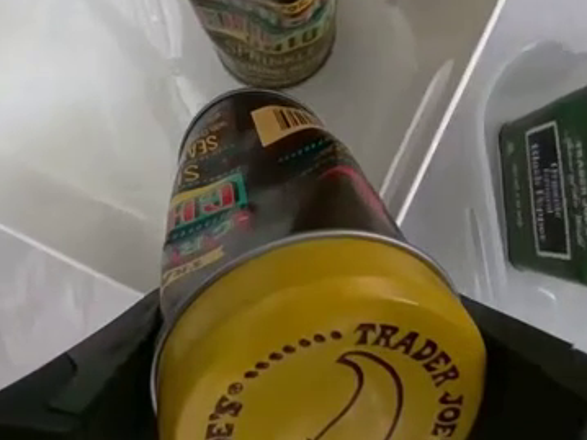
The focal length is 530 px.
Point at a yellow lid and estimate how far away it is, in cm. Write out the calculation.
Position in the image: (319, 370)
Edges: (159, 372), (483, 372)
Span in pixels = 483 - 159 = 324 px
Physical span ≈ 4.5 cm
Depth = focal length · physical span / span in pixels = 530 · 4.5 / 324 = 7.4 cm
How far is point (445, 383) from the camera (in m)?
0.073
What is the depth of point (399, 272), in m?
0.069
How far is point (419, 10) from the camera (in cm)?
21.1
